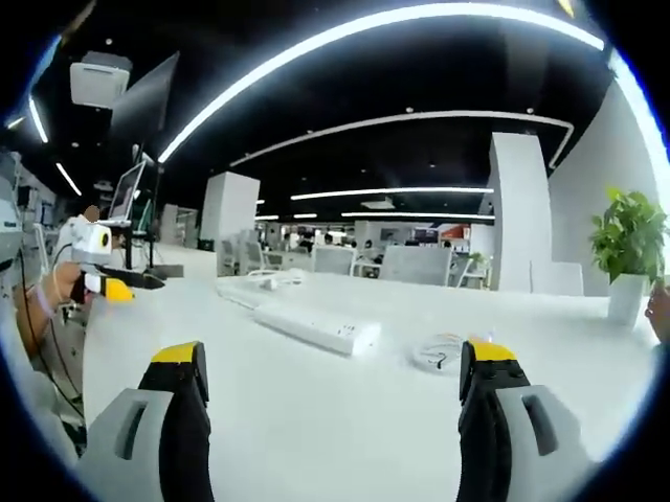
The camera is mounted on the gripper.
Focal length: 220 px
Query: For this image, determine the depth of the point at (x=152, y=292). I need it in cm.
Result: I'd say 39.4 cm.
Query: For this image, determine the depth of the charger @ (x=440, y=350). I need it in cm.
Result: I'd say 24.7 cm.
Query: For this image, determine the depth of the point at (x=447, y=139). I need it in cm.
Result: I'd say 262.2 cm.
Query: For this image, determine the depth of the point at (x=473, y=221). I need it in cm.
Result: I'd say 392.9 cm.
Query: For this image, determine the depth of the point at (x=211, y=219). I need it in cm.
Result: I'd say 406.4 cm.
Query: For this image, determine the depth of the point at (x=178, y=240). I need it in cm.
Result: I'd say 476.4 cm.
